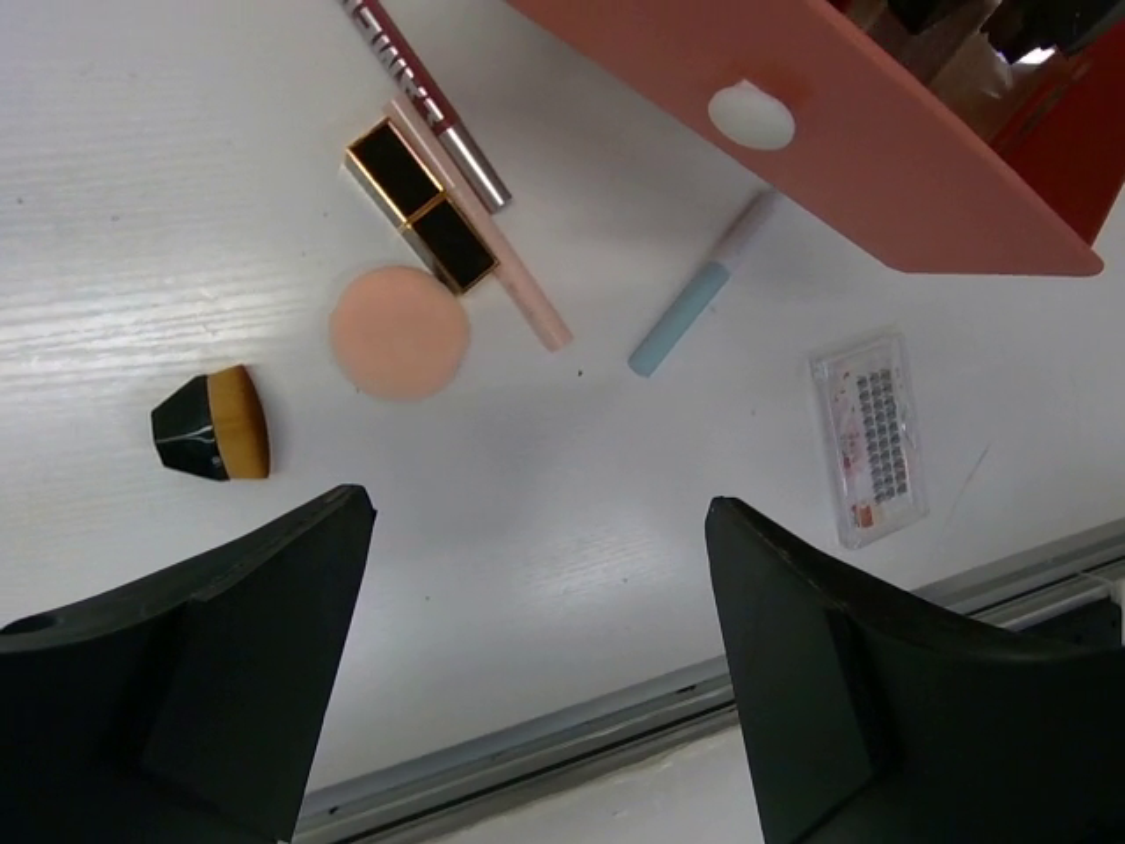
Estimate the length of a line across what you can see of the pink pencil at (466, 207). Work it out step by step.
True span: about 13.0 cm
Endpoints: (394, 101), (563, 347)
Apparent span = sqrt((563 - 394)^2 + (347 - 101)^2) = 298 px
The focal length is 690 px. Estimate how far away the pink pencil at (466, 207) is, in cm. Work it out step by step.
Distance from the camera = focal length * true span / apparent span = 690 * 13.0 / 298 = 30.1 cm
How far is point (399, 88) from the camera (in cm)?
29.3
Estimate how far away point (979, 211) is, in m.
0.168
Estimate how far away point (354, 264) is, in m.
0.298
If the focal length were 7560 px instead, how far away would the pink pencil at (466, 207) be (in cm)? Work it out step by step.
Distance from the camera = focal length * true span / apparent span = 7560 * 13.0 / 298 = 329.8 cm
